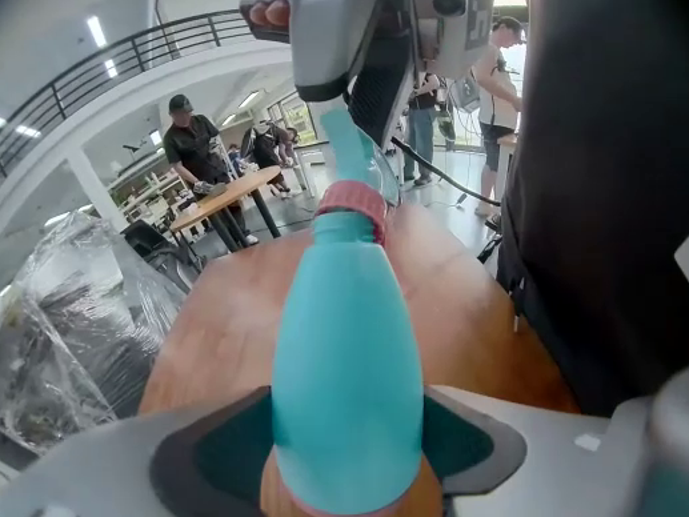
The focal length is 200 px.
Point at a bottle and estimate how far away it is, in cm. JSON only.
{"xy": [348, 387], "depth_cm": 6.3}
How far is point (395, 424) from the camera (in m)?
0.064
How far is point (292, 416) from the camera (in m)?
0.066
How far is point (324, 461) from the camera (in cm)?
6.1
